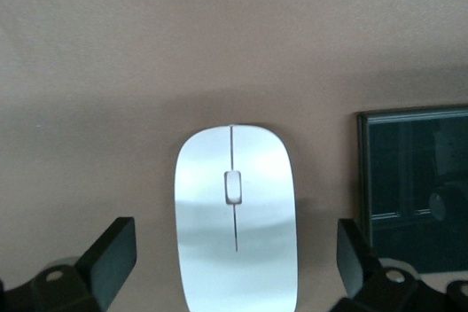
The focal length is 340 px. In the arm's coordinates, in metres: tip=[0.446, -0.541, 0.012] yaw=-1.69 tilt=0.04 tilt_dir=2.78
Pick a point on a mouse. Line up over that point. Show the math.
Mouse: at (234, 186)
Spot straight below the gripper: (236, 238)
Offset right in the image ≈ 0.000 m
Offset up in the image ≈ 0.026 m
Image right, in the arm's axes = (cos(yaw), sin(yaw)) = (cos(-1.69), sin(-1.69)) = (-0.119, -0.993)
Image up, in the arm's axes = (-sin(yaw), cos(yaw)) = (0.993, -0.119)
Move = offset right · image right + offset up · image up = 0.000 · (-0.119, -0.993) + 0.026 · (0.993, -0.119) = (0.026, -0.003) m
Goal = tip + move = (0.446, -0.541) + (0.026, -0.003) = (0.472, -0.544) m
Distance to move = √(0.026² + (-0.003)²) = 0.026 m
Lined up already (within 0.02 m)? 0.026 ≥ 0.02, so no
